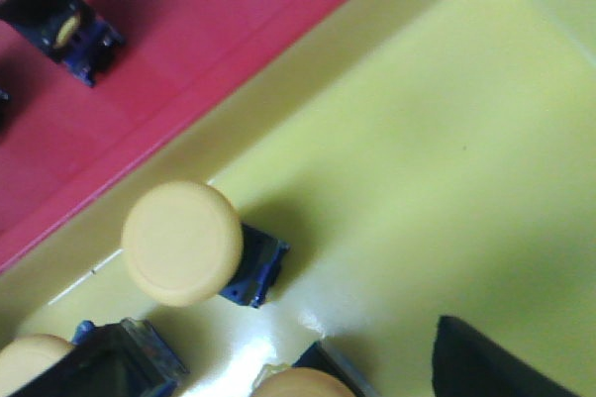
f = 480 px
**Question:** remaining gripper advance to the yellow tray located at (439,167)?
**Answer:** Roughly 10.3 cm

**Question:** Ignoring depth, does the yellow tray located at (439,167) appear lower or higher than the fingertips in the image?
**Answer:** Higher

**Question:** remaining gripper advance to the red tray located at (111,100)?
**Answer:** Roughly 15.4 cm

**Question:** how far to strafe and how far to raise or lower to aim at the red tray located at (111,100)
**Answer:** 8.4 cm to the left and 4.5 cm up

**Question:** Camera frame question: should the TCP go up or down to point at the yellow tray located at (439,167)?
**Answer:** Up

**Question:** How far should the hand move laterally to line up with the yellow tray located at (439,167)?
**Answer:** 6.7 cm to the right

